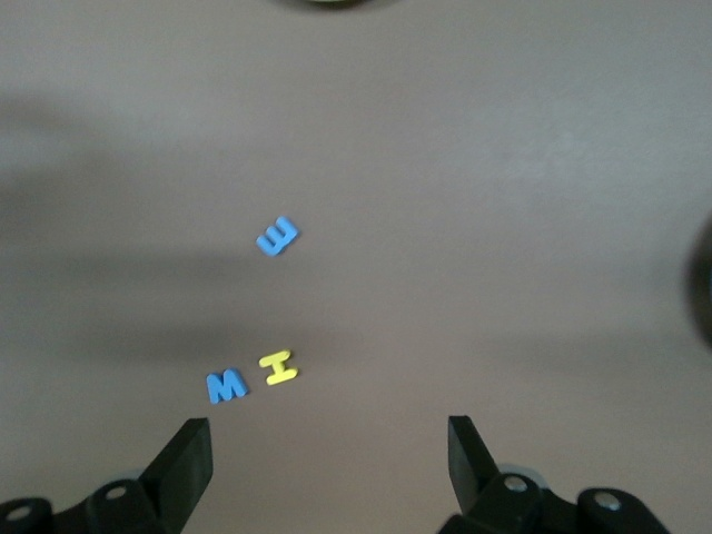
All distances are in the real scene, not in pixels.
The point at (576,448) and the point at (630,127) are 31.8 cm apart.
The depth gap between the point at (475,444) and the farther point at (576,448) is 31.0 cm.
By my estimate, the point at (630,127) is 38.8 cm from the camera.
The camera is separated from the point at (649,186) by 39.4 cm.
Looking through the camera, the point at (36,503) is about 10.2 cm away.
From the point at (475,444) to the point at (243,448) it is 39.7 cm.
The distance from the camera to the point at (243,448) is 46.2 cm.
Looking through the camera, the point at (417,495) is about 45.7 cm away.
